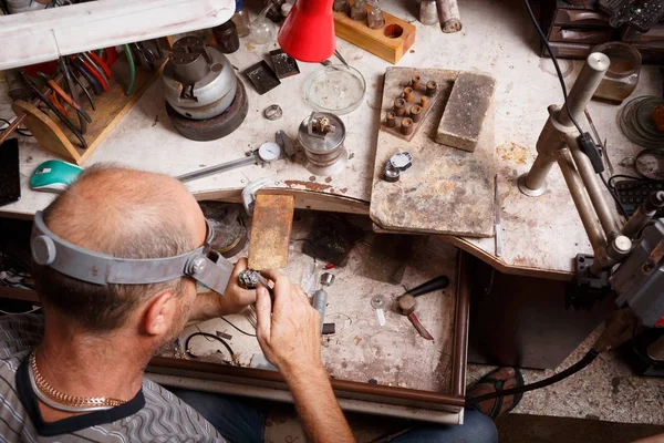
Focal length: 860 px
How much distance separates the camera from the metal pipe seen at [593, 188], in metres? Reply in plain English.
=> From where the picture was taken, the metal pipe seen at [593, 188] is about 1.288 metres away.
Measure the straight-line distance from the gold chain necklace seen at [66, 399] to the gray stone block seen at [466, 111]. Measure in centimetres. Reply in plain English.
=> The Euclidean distance from the gold chain necklace seen at [66, 399] to the gray stone block seen at [466, 111] measures 80.6 centimetres.
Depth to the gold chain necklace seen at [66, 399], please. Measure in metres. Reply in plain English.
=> The z-distance from the camera to the gold chain necklace seen at [66, 399] is 1.226 metres.
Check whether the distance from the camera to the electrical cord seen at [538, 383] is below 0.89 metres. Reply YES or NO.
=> NO
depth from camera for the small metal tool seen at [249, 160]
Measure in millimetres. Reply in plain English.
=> The range from the camera to the small metal tool seen at [249, 160] is 1528 millimetres.
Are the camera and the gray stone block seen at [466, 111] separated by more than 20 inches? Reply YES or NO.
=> YES
